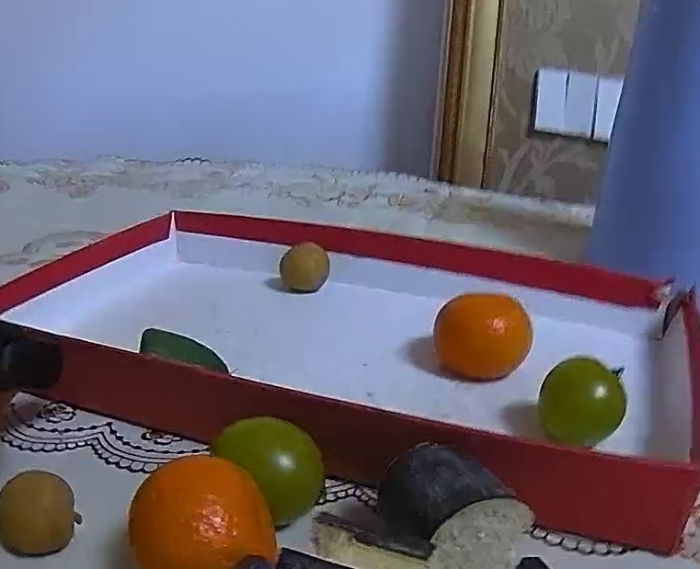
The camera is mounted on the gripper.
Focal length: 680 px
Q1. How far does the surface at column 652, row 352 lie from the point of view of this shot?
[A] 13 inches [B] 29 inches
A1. A

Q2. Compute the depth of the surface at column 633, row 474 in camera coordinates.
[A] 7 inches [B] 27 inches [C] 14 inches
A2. A

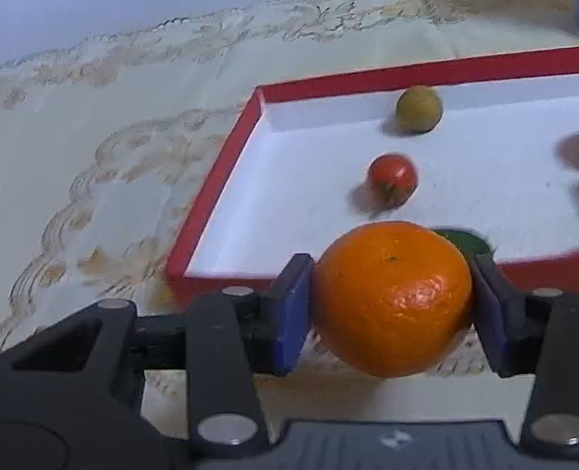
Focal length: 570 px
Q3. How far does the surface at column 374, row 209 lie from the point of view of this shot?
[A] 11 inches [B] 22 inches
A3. A

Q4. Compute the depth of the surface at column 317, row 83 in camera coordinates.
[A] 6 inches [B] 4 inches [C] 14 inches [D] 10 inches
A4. C

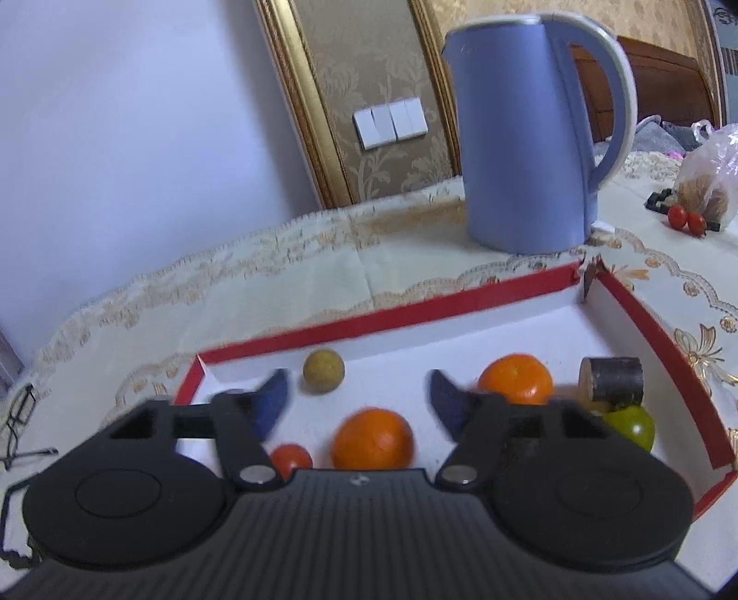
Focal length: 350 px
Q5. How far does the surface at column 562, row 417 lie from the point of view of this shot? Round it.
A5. 3 inches

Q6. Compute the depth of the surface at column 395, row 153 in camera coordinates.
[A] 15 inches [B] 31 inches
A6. B

